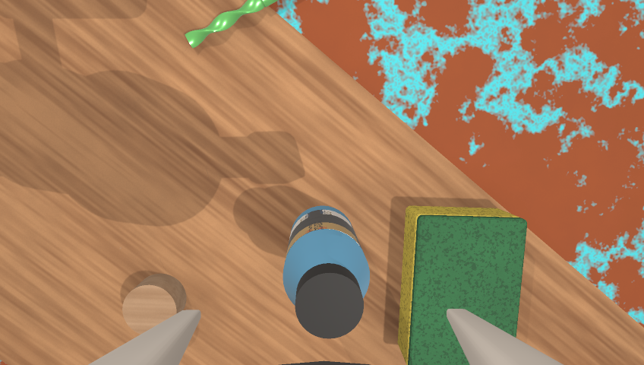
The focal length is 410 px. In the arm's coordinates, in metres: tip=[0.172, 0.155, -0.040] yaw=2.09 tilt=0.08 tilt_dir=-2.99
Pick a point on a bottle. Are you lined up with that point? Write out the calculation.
Bottle: at (326, 272)
Where the gripper would land: (319, 258)
Gap right in the image ~ 0.002 m
Gap up in the image ~ 0.000 m
Image right, in the arm's axes = (cos(yaw), sin(yaw)) = (cos(2.09), sin(2.09)) = (-0.496, 0.868)
Image up, in the arm's axes = (-sin(yaw), cos(yaw)) = (-0.868, -0.496)
Move = gap right * image right + gap up * image up = 0.002 * (-0.496, 0.868) + 0.000 * (-0.868, -0.496) = (-0.001, 0.002) m
Goal = tip + move = (0.172, 0.155) + (-0.001, 0.002) = (0.171, 0.157) m
Length of the move = sqrt((-0.001)**2 + 0.002**2) = 0.002 m
Lined up (within 0.02 m)? 0.002 < 0.02, so yes
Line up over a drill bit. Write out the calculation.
Drill bit: at (226, 20)
Where the gripper would land: (319, 258)
Gap right in the image ~ -0.058 m
Gap up in the image ~ 0.132 m
Image right, in the arm's axes = (cos(yaw), sin(yaw)) = (cos(2.09), sin(2.09)) = (-0.496, 0.868)
Image up, in the arm's axes = (-sin(yaw), cos(yaw)) = (-0.868, -0.496)
Move = gap right * image right + gap up * image up = -0.058 * (-0.496, 0.868) + 0.132 * (-0.868, -0.496) = (-0.086, -0.116) m
Goal = tip + move = (0.172, 0.155) + (-0.086, -0.116) = (0.086, 0.039) m
Length of the move = sqrt((-0.086)**2 + (-0.116)**2) = 0.144 m
Lined up already (within 0.02 m)? 0.144 >= 0.02, so no
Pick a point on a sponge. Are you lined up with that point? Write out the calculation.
Sponge: at (457, 277)
Where the gripper would land: (319, 258)
Gap right in the image ~ 0.089 m
Gap up in the image ~ -0.031 m
Image right, in the arm's axes = (cos(yaw), sin(yaw)) = (cos(2.09), sin(2.09)) = (-0.496, 0.868)
Image up, in the arm's axes = (-sin(yaw), cos(yaw)) = (-0.868, -0.496)
Move = gap right * image right + gap up * image up = 0.089 * (-0.496, 0.868) + (-0.031) * (-0.868, -0.496) = (-0.017, 0.093) m
Goal = tip + move = (0.172, 0.155) + (-0.017, 0.093) = (0.155, 0.248) m
Length of the move = sqrt((-0.017)**2 + 0.093**2) = 0.095 m
Lined up (within 0.02 m)? 0.095 >= 0.02, so no
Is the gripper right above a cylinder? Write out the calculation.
Cylinder: at (153, 302)
Where the gripper would land: (319, 258)
Gap right in the image ~ -0.110 m
Gap up in the image ~ -0.053 m
Image right, in the arm's axes = (cos(yaw), sin(yaw)) = (cos(2.09), sin(2.09)) = (-0.496, 0.868)
Image up, in the arm's axes = (-sin(yaw), cos(yaw)) = (-0.868, -0.496)
Move = gap right * image right + gap up * image up = -0.110 * (-0.496, 0.868) + (-0.053) * (-0.868, -0.496) = (0.101, -0.069) m
Goal = tip + move = (0.172, 0.155) + (0.101, -0.069) = (0.273, 0.086) m
Length of the move = sqrt(0.101**2 + (-0.069)**2) = 0.122 m
Lined up (within 0.02 m)? 0.122 >= 0.02, so no
